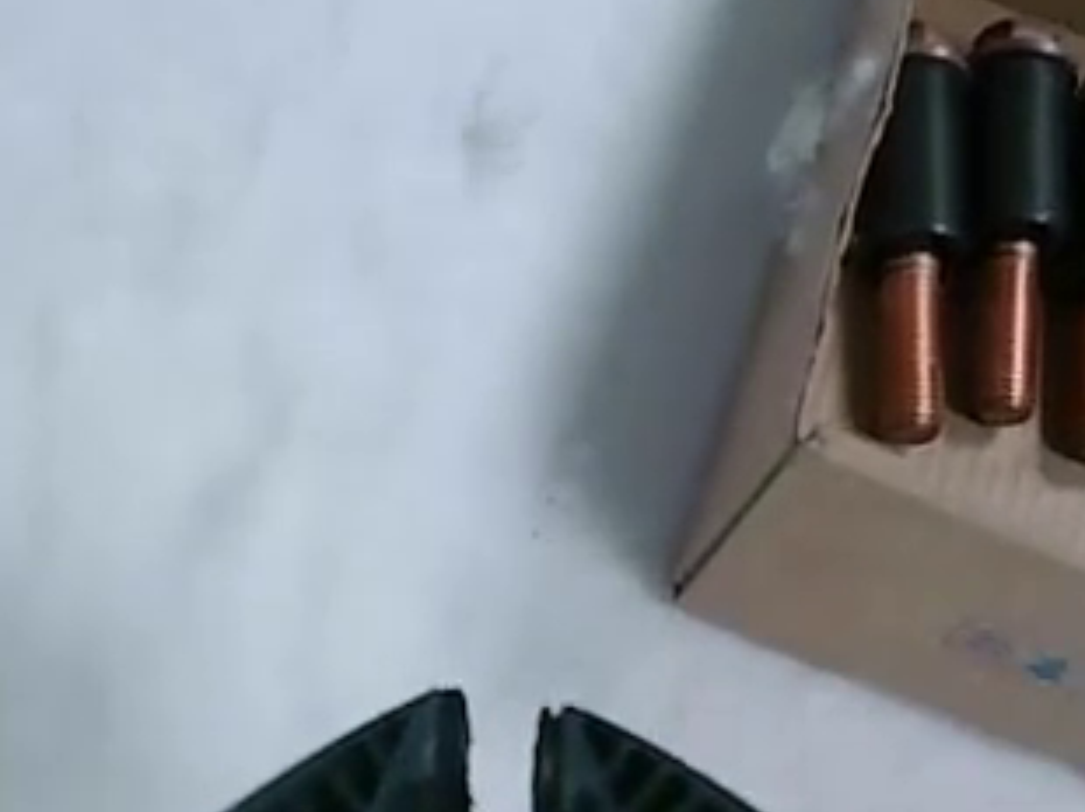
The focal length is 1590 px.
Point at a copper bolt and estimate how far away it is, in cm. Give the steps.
Pixel: (911, 274)
Edges: (910, 253), (910, 446)
Size in the image = 446 − 253 = 193 px
Actual size ≈ 3.2 cm
Depth = focal length × actual size ÷ size in the image = 1590 × 3.2 ÷ 193 = 26.4 cm
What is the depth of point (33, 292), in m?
0.227
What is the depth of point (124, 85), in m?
0.246
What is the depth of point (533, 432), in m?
0.235
